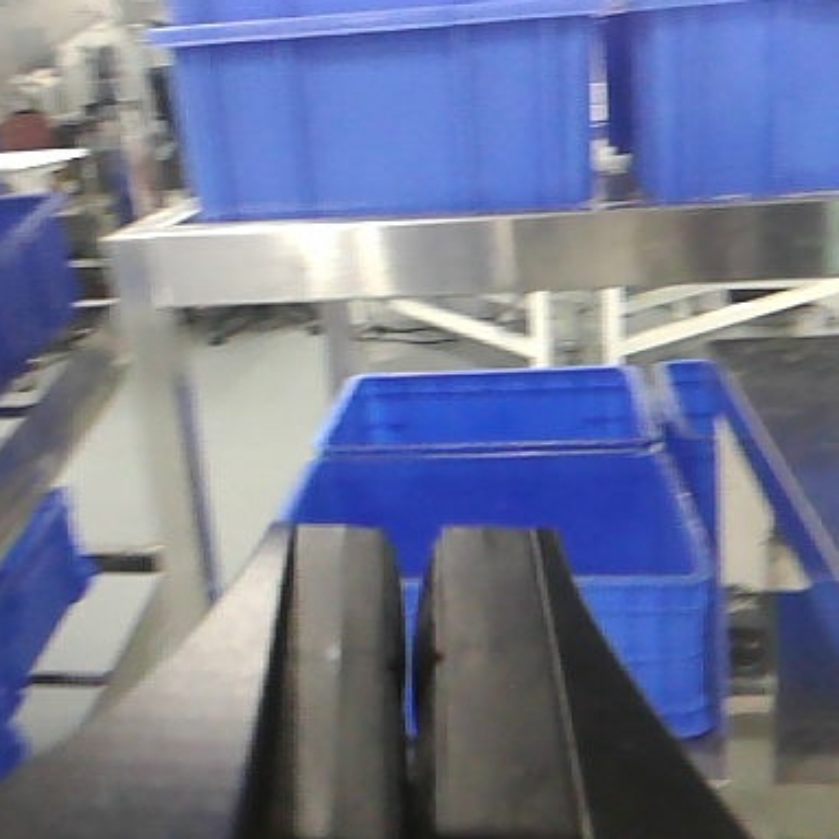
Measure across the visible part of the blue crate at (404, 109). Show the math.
Physical size ≈ 31.9 cm
Edges: (180, 121), (587, 101)
Size in the image = √((587 - 180)² + (121 - 101)²) = 407 px
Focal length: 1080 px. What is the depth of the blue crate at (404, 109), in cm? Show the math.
Distance = focal length · physical size / size in the image = 1080 · 31.9 / 407 = 84.6 cm
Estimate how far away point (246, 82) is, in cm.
85.1
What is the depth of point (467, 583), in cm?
10.0
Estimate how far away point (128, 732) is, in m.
0.08
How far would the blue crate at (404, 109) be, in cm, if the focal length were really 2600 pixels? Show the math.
Distance = focal length · physical size / size in the image = 2600 · 31.9 / 407 = 203.8 cm
